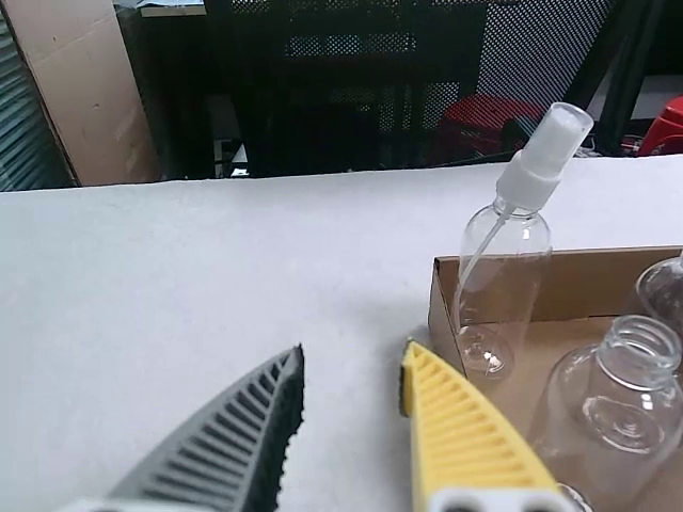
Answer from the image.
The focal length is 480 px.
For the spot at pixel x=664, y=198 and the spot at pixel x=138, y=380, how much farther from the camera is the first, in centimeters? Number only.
11.8
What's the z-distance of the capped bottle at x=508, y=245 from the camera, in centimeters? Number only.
20.2
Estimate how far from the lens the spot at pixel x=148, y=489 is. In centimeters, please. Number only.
8.0
